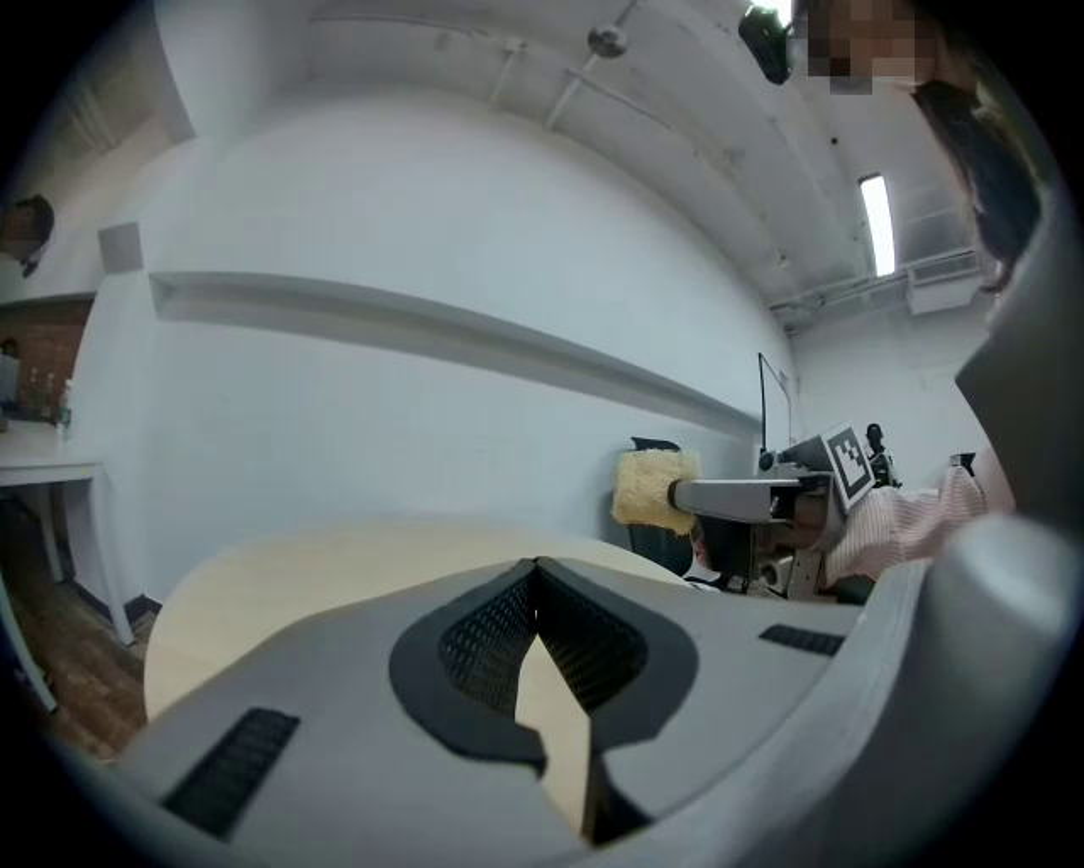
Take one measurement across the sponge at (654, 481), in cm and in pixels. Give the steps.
Physical span ≈ 6.3 cm
Opposite edges: (652, 526), (657, 449)
Span in pixels = √((657 − 652)² + (526 − 449)²) = 77 px
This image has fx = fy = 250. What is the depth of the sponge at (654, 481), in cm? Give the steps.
Distance = focal length × physical span ÷ span in pixels = 250 × 6.3 ÷ 77 = 20.5 cm
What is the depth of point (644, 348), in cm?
112.3
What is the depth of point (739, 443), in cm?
176.9
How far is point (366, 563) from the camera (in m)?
0.421
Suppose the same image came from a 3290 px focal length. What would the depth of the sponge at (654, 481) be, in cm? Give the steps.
Distance = focal length × physical span ÷ span in pixels = 3290 × 6.3 ÷ 77 = 269.2 cm
